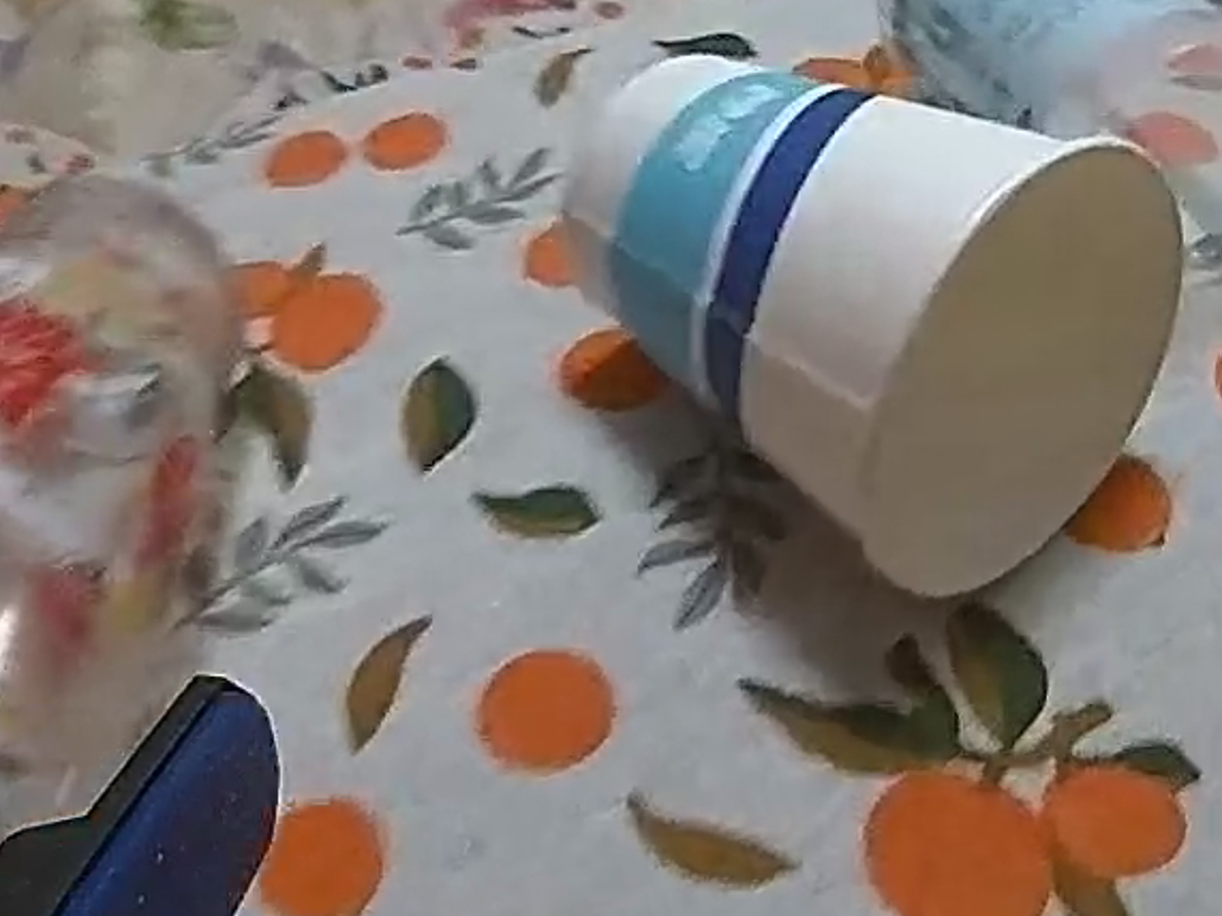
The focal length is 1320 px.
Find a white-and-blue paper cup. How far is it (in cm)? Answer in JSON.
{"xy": [921, 309], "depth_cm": 16.1}
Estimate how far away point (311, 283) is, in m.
0.263
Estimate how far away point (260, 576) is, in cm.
20.7
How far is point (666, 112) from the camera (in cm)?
21.2
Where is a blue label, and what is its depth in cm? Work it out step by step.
Pixel: (707, 202)
Endpoints: (658, 361), (774, 73)
Size in pixels = √((774 - 658)² + (361 - 73)²) = 310 px
True size ≈ 4.9 cm
Depth = focal length · true size / size in pixels = 1320 · 4.9 / 310 = 20.9 cm
